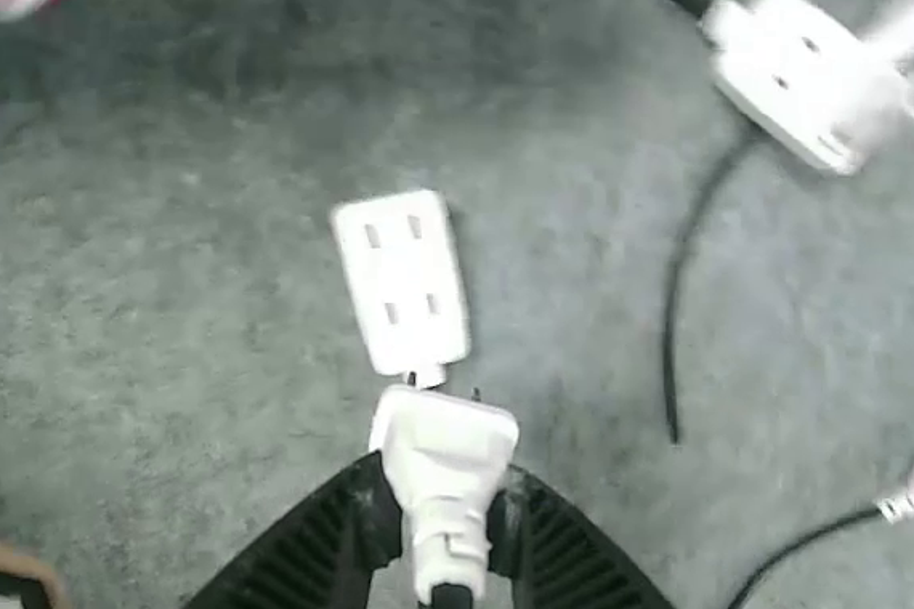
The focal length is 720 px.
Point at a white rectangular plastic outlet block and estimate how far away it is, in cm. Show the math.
Position in the image: (401, 284)
Opposite edges: (352, 304), (461, 276)
Size in pixels = √((461 - 352)² + (304 - 276)²) = 113 px
True size ≈ 3.2 cm
Depth = focal length · true size / size in pixels = 720 · 3.2 / 113 = 20.4 cm
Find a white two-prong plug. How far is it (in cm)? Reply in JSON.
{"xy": [440, 467], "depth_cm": 11.5}
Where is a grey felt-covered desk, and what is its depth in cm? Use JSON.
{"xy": [153, 308], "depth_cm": 20.6}
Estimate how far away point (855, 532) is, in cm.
29.1
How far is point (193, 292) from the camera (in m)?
0.207
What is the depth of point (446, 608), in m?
0.102
